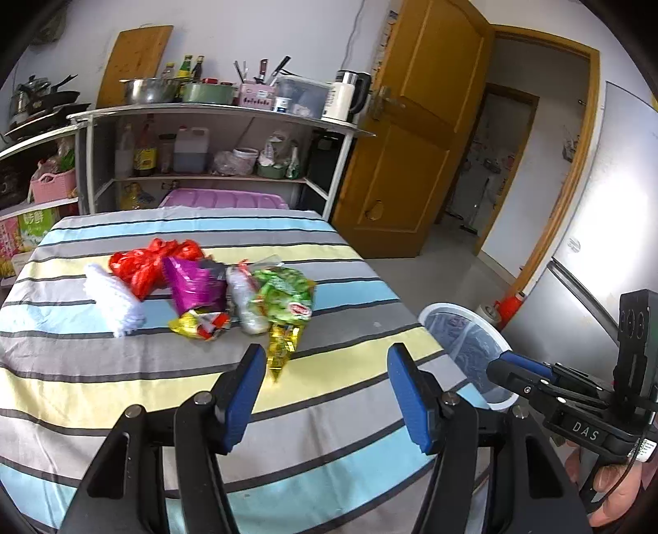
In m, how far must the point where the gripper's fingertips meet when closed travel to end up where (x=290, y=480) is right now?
0.11

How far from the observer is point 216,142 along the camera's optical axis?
1029 millimetres

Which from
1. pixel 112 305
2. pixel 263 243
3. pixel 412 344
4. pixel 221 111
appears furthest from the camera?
pixel 221 111

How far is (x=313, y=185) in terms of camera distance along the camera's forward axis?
3.836 ft

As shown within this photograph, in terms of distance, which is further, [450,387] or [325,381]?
[450,387]

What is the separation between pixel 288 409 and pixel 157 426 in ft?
0.46

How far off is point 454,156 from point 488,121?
219.5cm

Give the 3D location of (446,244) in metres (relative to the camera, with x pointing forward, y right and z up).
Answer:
(2.330, 1.220, 0.381)

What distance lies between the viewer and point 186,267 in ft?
0.67

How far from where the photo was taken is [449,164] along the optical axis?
1.35m

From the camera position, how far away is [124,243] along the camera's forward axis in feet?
0.95

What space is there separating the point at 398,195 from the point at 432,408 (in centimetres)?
142.9

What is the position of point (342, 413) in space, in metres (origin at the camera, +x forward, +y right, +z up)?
(0.195, 0.015, -0.113)

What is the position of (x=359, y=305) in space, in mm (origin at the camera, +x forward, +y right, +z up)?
(323, 44, -31)

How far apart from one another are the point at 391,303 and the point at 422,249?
1803mm

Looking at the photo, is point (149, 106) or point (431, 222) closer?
point (149, 106)

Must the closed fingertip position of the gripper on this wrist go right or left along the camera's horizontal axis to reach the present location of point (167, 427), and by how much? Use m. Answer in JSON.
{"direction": "left", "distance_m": 0.052}

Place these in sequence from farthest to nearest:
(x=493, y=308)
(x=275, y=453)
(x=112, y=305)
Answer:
(x=493, y=308) → (x=112, y=305) → (x=275, y=453)

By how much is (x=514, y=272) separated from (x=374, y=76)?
86.47 inches

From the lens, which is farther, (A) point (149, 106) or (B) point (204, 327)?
(A) point (149, 106)

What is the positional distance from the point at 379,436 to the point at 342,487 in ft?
0.19

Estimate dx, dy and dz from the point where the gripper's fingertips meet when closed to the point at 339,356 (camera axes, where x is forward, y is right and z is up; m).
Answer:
(0.117, 0.015, -0.040)

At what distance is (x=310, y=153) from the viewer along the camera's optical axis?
1.24 m

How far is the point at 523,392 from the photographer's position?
0.395 feet

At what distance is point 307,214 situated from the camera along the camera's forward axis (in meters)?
0.53

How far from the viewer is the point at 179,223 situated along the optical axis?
372 millimetres

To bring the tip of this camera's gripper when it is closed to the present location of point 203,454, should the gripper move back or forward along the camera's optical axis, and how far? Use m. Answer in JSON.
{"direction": "back", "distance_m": 0.081}
